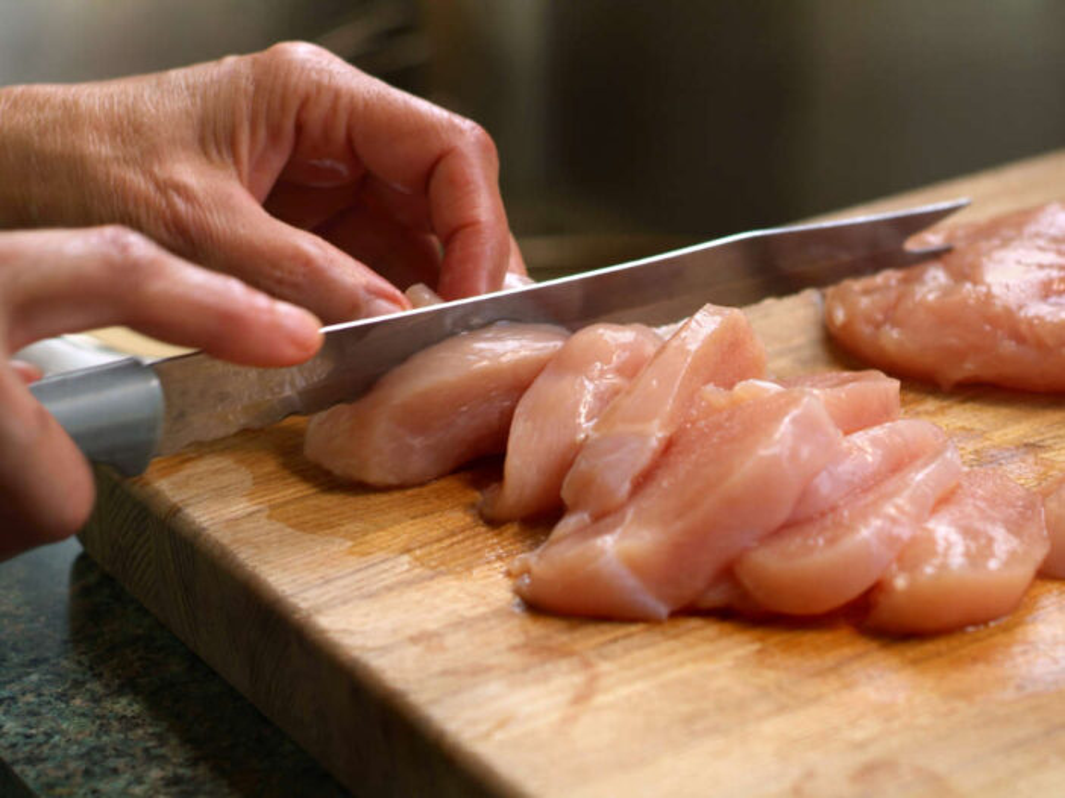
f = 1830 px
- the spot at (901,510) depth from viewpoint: 36.9 cm
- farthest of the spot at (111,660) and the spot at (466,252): the spot at (466,252)
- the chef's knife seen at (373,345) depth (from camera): 42.0 cm
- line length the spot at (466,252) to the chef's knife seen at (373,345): 6.0 cm
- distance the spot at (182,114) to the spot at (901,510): 21.0 cm
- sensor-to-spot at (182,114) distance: 46.2 cm
